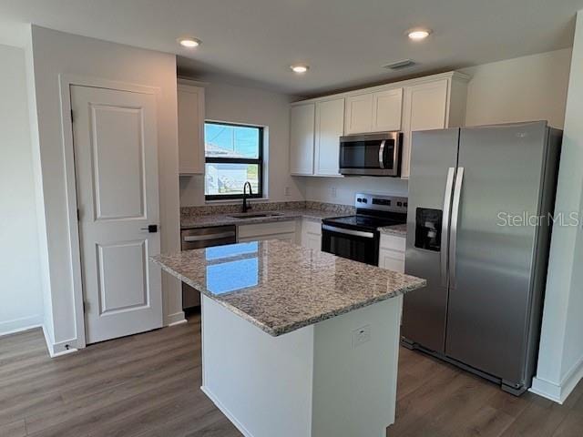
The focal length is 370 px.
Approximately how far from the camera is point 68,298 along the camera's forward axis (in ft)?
9.51

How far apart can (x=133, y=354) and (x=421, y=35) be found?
10.4 ft

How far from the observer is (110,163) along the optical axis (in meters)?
2.94

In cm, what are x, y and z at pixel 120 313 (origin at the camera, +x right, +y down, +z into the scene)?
(-144, 80, 314)

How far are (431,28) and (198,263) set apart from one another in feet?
6.98

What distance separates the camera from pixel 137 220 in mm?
3115

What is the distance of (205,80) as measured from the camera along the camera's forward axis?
158 inches

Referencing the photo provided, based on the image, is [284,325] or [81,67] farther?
[81,67]

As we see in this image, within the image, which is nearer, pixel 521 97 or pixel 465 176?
pixel 465 176

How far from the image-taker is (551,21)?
2.31 meters

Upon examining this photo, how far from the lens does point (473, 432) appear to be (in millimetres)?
2094

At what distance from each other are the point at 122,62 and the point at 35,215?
1.56 metres

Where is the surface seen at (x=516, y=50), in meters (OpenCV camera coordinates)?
(1.75, -1.31, 2.90)

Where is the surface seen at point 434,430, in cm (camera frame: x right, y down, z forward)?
(82, 120, 211)

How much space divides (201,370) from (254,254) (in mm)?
1028

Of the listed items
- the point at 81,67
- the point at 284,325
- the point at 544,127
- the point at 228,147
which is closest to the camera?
the point at 284,325

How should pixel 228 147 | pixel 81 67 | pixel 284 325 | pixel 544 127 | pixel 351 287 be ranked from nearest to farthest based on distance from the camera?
1. pixel 284 325
2. pixel 351 287
3. pixel 544 127
4. pixel 81 67
5. pixel 228 147

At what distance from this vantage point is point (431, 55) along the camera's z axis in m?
3.02

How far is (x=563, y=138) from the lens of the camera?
2.29m

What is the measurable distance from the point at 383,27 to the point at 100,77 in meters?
2.12

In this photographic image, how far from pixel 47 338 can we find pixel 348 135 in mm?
3412

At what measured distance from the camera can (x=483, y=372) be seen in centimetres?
264
